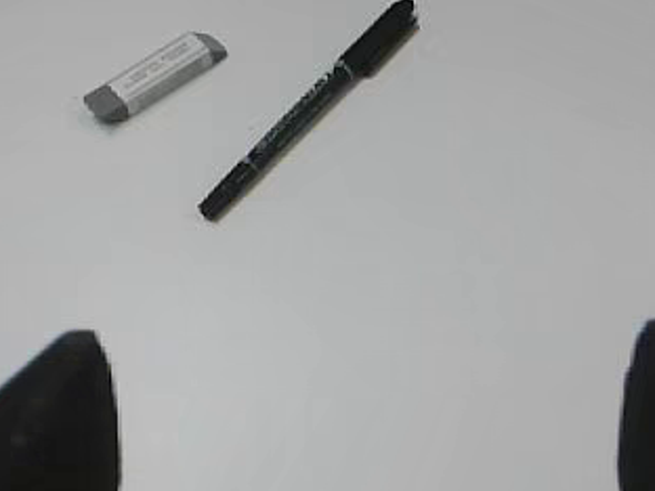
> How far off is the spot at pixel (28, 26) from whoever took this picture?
about 47.2cm
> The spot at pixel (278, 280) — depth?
about 39.8cm
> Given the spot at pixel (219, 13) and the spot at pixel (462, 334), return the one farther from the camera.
the spot at pixel (219, 13)
